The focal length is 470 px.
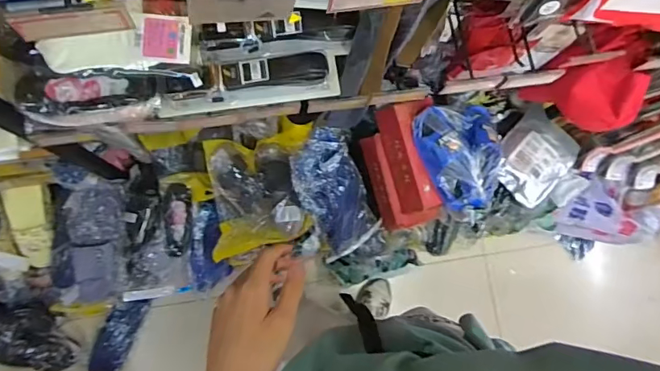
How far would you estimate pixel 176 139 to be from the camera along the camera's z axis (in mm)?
1167

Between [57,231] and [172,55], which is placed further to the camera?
[57,231]

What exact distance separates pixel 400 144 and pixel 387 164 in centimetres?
8.0

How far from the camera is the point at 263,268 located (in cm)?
45.3

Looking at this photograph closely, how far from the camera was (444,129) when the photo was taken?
114.6 cm

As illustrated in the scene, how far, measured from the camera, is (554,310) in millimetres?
1795

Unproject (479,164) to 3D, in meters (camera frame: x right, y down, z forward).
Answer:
(0.361, -0.051, 1.163)

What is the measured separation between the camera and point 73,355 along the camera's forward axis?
1433 mm

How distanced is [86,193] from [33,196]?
0.159 metres

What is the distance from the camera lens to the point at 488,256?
1.726 metres

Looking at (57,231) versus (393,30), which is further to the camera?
(57,231)

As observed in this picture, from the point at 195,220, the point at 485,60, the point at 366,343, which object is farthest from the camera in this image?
the point at 195,220

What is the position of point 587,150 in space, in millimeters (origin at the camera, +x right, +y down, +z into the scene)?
(737, -102, 1394)

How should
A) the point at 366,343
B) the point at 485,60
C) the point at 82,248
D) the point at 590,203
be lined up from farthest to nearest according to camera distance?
1. the point at 590,203
2. the point at 82,248
3. the point at 485,60
4. the point at 366,343

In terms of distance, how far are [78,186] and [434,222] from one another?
97.7 cm

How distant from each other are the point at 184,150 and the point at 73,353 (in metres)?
0.794

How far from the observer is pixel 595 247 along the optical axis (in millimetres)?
1786

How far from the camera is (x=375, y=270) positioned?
152.1 centimetres

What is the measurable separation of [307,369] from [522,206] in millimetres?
872

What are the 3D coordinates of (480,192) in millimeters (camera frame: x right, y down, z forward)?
(366, 17, 1174)

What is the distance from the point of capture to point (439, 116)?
1.153m

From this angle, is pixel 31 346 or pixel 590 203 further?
pixel 590 203

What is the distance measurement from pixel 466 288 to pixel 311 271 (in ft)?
1.888
